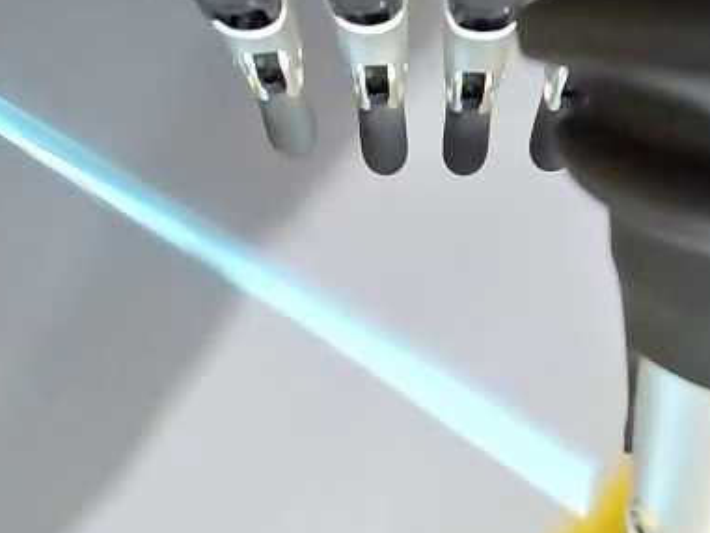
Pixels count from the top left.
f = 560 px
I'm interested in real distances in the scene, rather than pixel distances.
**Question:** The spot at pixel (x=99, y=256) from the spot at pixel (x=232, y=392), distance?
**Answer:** 22.4 centimetres

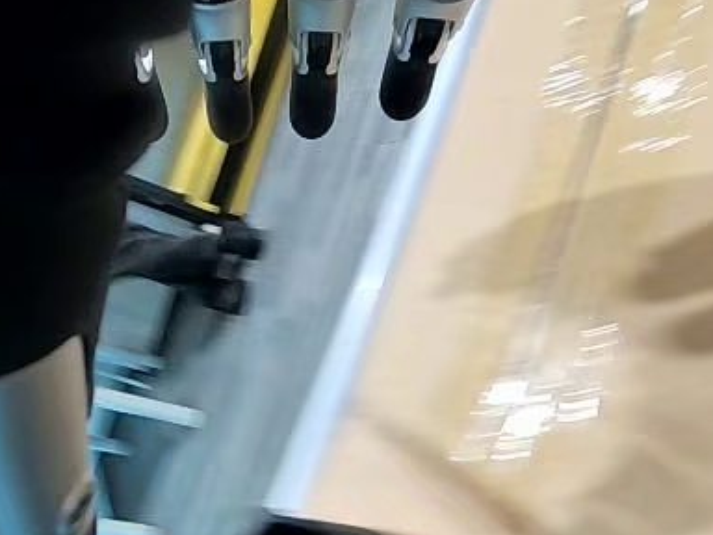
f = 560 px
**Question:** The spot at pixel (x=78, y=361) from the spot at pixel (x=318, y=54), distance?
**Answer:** 8.7 centimetres

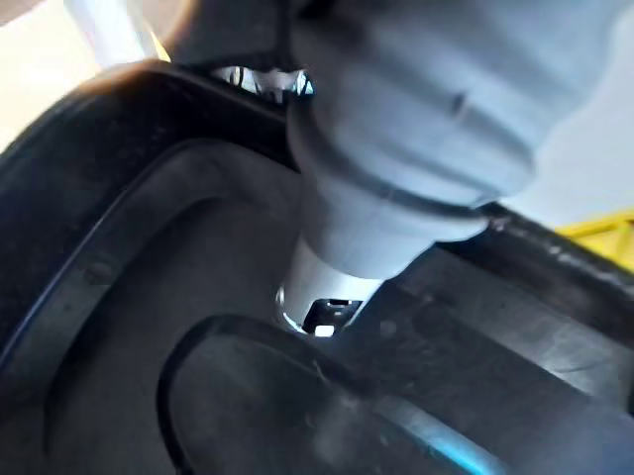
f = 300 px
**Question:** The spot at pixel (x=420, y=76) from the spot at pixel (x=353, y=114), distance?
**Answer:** 1.8 centimetres

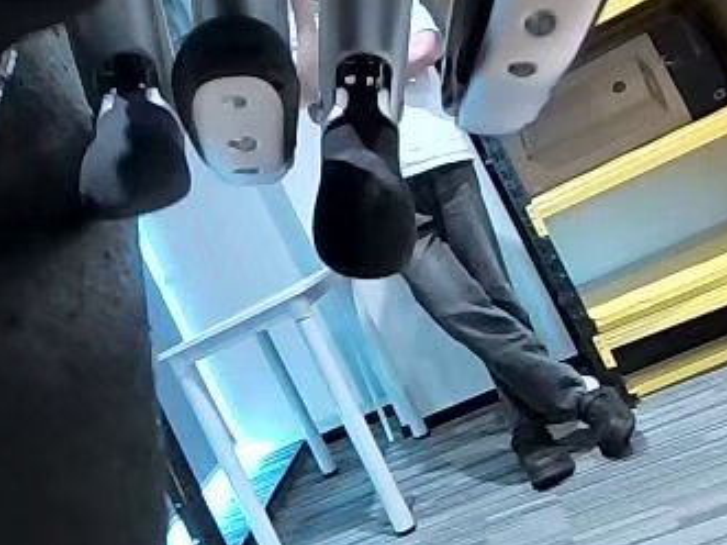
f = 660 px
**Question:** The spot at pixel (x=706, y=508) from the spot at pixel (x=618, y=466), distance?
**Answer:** 27.1 centimetres

